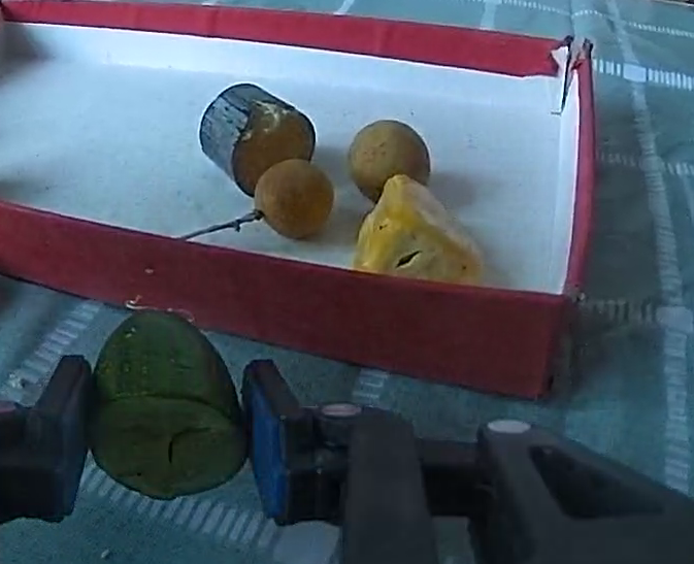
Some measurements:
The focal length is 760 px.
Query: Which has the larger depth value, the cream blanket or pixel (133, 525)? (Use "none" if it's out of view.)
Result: none
Query: What depth would a depth sensor at the camera report for pixel (497, 349)?
Result: 196 millimeters
Query: Which lies at a shorter distance from the camera: the yellow chunk or pixel (580, 19)? (Use "none" if it's out of view.)
Result: the yellow chunk
